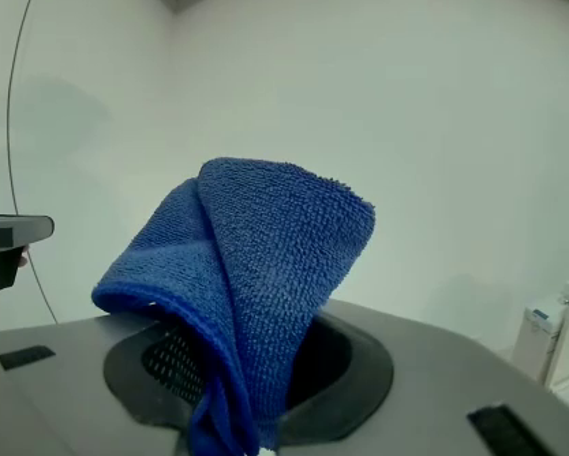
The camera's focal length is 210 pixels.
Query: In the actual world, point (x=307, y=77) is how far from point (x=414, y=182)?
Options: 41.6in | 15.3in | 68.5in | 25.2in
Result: 25.2in
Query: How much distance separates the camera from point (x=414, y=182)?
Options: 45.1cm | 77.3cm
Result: 77.3cm
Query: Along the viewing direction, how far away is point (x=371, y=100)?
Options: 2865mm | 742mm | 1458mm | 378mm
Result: 742mm
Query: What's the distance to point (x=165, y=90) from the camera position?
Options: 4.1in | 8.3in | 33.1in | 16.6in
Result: 33.1in
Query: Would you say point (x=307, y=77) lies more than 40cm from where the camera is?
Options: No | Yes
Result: Yes
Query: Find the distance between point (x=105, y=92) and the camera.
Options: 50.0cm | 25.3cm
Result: 50.0cm
